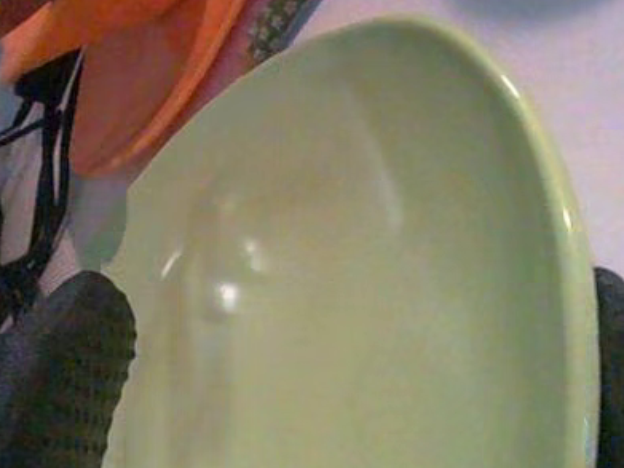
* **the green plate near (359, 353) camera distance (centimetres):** 12.9
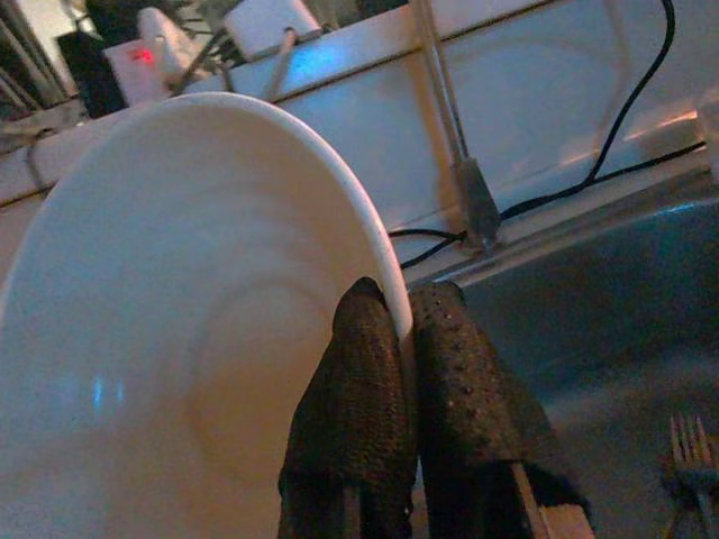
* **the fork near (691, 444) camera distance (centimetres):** 37.8
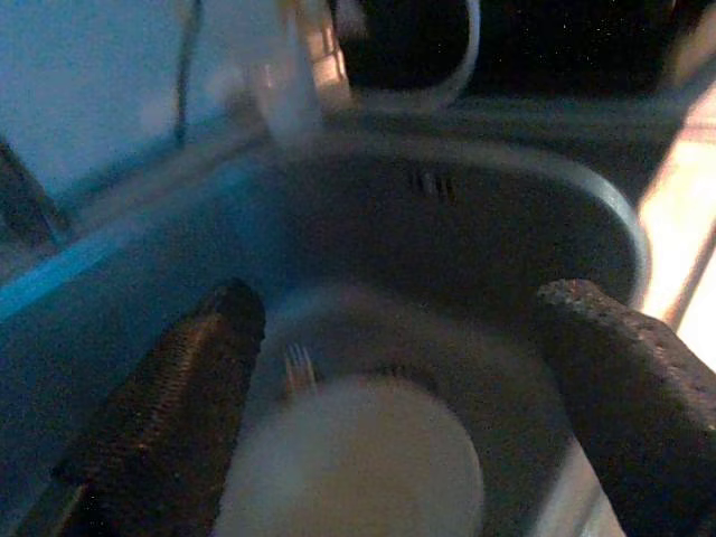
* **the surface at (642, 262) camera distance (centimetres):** 19.7
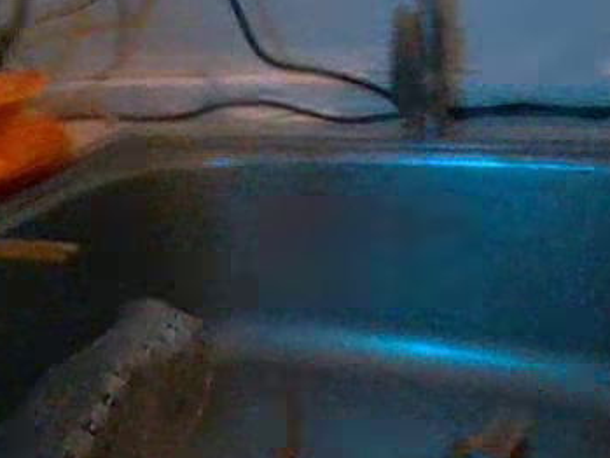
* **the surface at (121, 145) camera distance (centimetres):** 59.5
